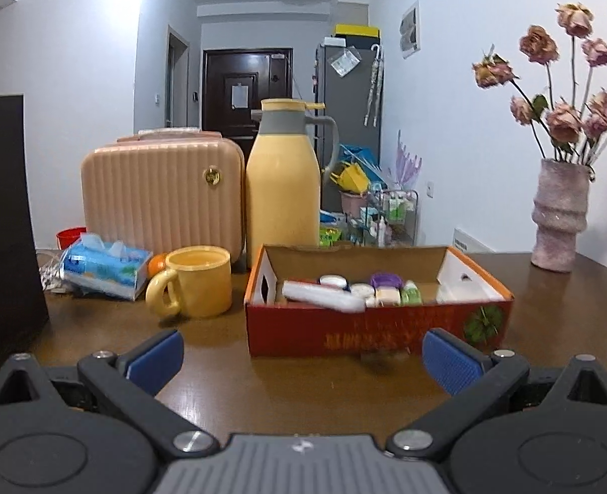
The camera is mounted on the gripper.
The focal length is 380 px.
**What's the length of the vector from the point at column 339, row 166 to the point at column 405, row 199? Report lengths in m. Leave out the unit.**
0.9

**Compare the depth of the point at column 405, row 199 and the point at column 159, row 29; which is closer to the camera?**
point at column 405, row 199

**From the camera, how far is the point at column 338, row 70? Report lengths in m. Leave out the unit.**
2.9

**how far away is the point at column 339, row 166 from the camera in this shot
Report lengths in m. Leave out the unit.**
3.0

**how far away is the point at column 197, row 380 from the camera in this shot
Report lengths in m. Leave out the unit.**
0.4

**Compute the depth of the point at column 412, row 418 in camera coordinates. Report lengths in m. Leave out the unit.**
0.3

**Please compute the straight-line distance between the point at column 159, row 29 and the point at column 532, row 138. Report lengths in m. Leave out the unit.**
3.1

